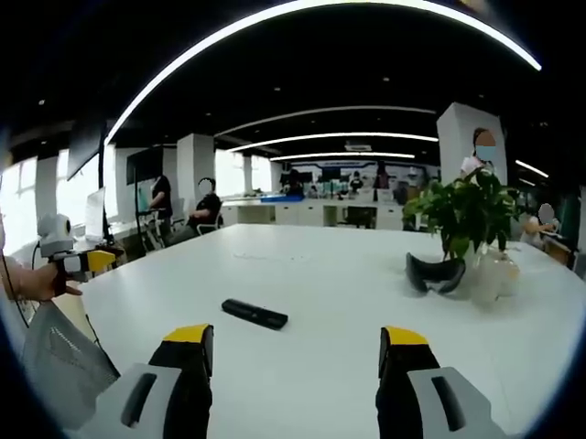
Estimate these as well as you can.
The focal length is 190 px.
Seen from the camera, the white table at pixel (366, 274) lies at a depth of 0.523m.
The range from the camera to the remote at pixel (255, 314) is 0.352m.
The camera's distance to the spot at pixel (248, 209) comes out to 3.243m.
